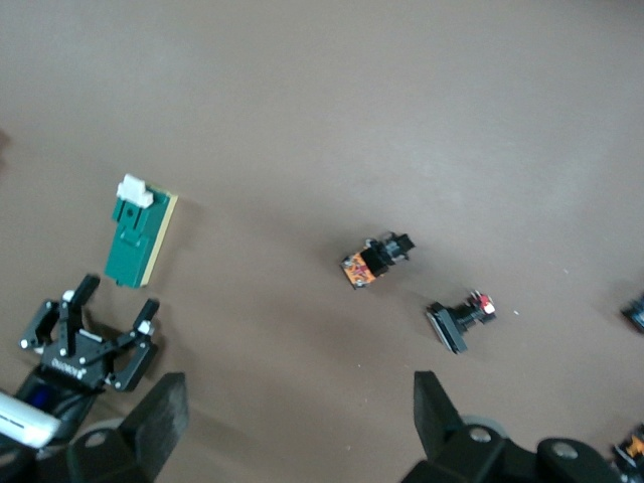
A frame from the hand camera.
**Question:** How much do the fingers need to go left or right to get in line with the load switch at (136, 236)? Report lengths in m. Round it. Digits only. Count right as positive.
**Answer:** -0.20

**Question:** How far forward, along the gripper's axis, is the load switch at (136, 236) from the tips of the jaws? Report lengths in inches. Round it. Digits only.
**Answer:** 11

